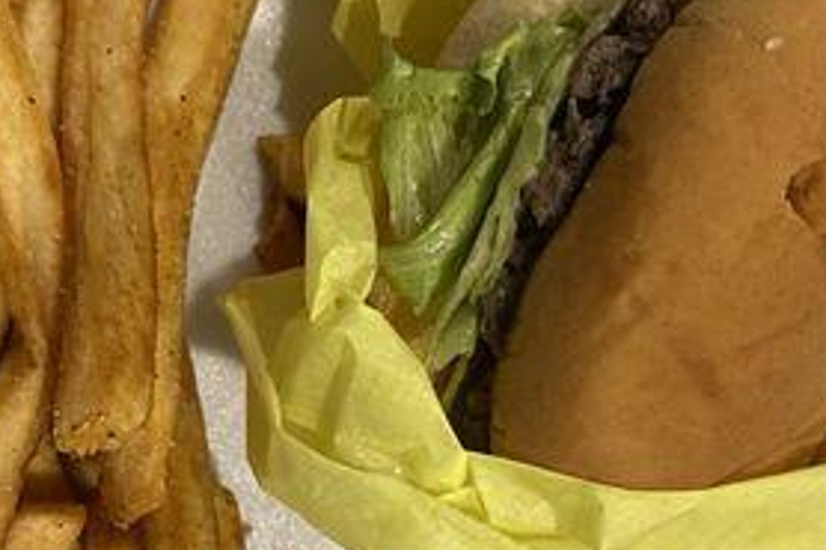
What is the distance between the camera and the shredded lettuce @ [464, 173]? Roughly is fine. ~45 centimetres.
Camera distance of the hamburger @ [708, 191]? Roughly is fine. ~42 centimetres.
